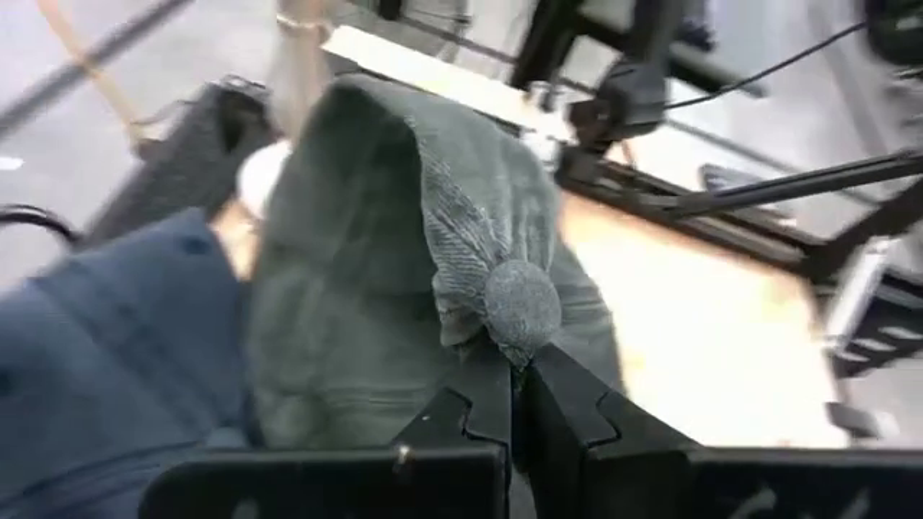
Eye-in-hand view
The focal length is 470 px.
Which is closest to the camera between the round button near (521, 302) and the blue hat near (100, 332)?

the round button

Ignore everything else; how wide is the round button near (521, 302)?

1.5 cm

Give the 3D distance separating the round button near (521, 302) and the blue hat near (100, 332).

14.1 cm

